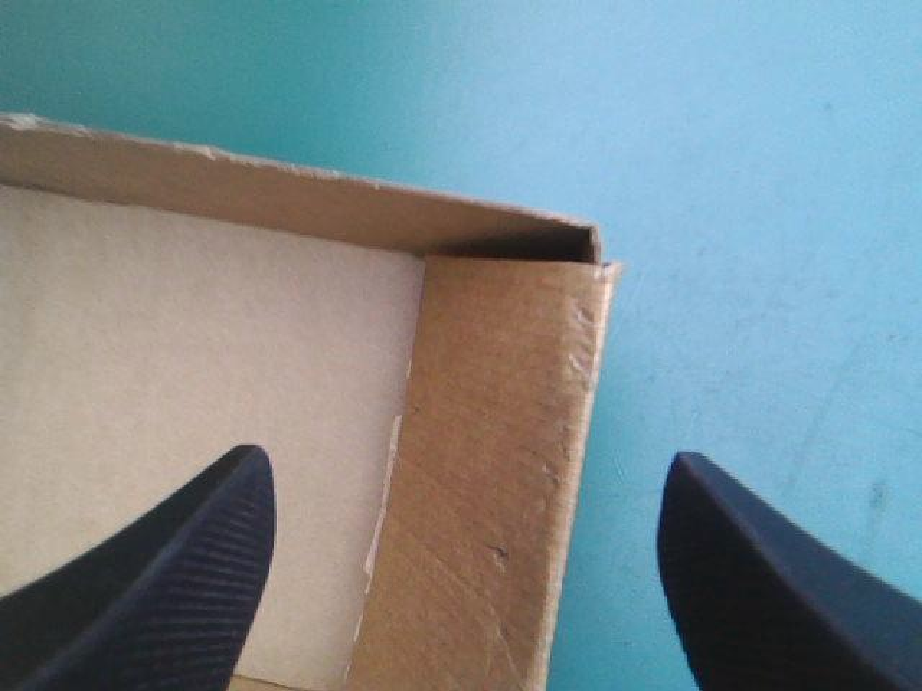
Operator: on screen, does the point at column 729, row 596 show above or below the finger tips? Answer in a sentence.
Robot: The point at column 729, row 596 appears below the finger tips in the camera image.
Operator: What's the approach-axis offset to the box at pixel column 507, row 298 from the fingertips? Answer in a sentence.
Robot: Depth-wise, along the approach, the box at pixel column 507, row 298 lies in front of the fingers by 99 mm.
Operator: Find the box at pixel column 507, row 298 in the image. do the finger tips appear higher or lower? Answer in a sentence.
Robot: The finger tips are lower in the image.
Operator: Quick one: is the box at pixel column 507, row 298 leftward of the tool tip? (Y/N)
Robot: N
